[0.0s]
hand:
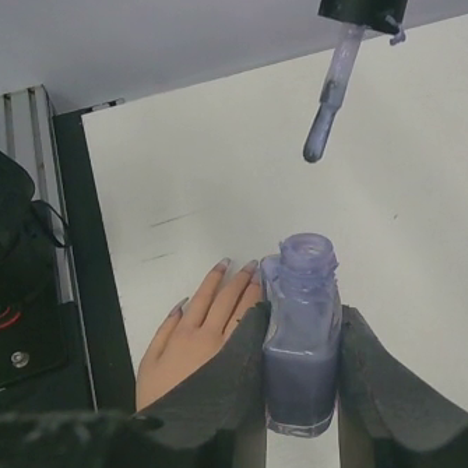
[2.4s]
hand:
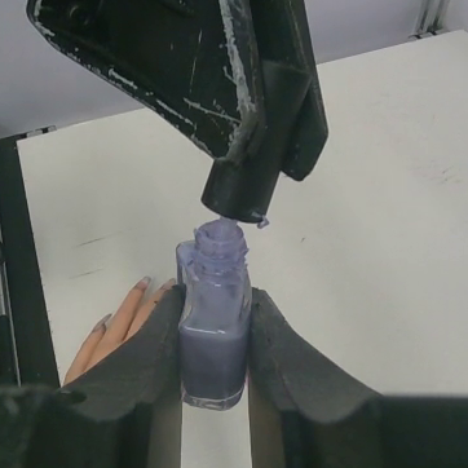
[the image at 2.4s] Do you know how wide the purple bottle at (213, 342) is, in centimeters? 1.7 centimeters
